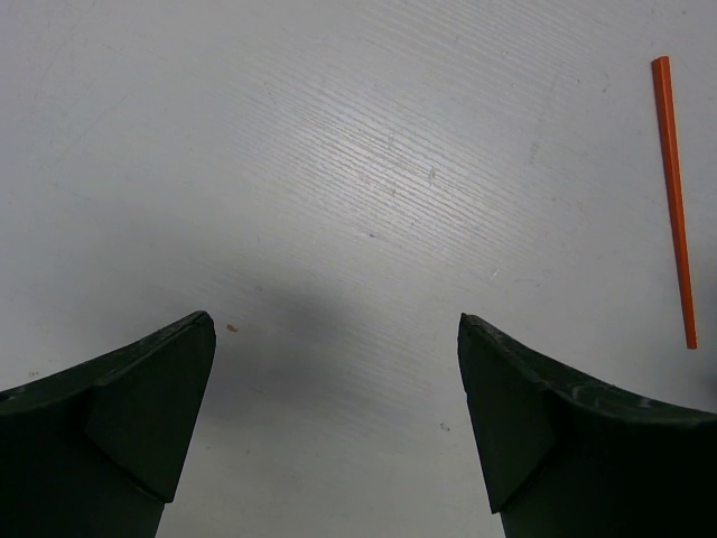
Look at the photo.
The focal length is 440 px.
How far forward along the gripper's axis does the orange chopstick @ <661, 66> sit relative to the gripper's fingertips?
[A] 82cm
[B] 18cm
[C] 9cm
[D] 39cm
B

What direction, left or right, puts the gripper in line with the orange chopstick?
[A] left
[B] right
B

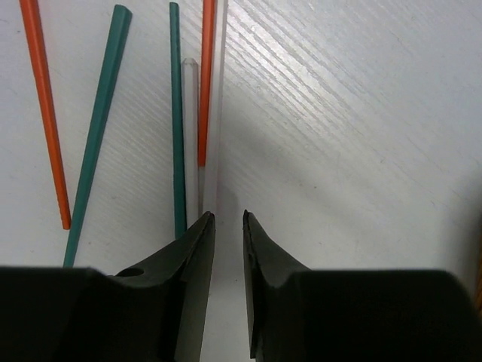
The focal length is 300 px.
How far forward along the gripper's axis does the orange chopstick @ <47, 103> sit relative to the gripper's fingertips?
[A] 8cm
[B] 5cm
B

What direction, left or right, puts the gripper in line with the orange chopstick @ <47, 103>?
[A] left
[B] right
A

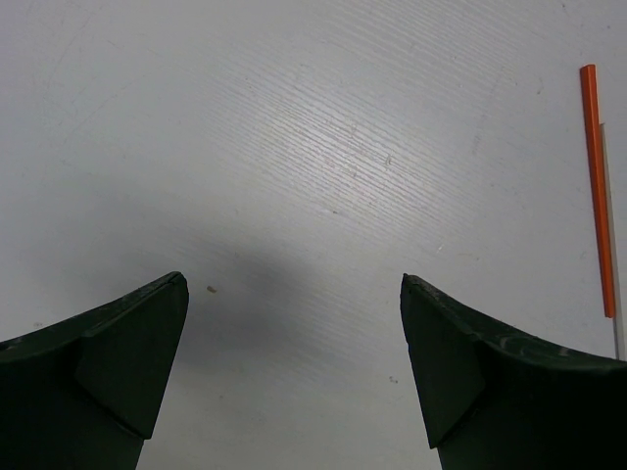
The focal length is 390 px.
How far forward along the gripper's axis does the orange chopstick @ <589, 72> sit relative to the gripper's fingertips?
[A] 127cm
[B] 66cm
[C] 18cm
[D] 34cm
C

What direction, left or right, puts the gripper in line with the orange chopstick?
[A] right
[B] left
A

